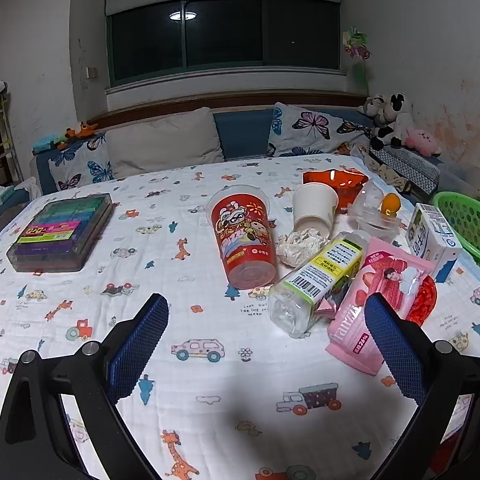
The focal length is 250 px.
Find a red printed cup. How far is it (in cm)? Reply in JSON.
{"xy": [236, 210], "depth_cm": 30.9}
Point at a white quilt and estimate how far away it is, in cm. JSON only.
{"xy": [229, 417], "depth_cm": 16.8}
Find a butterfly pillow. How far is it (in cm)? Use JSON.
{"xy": [300, 131], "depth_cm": 126.8}
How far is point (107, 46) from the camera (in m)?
1.460
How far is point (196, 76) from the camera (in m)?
1.717
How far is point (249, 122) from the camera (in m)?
1.317
